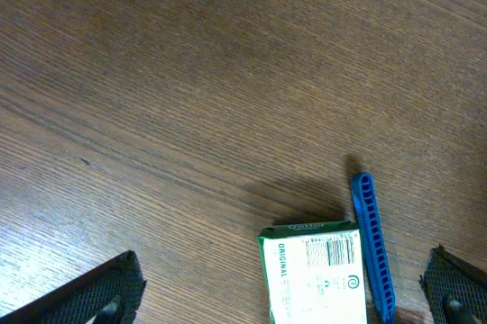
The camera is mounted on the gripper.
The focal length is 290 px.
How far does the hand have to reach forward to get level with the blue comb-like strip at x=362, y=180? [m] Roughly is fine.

0.08 m

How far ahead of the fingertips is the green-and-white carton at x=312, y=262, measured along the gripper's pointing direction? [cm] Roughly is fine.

4 cm

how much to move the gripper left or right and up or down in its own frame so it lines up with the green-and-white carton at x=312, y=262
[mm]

Right: 15 mm, down: 43 mm

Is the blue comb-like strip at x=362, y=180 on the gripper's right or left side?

Right

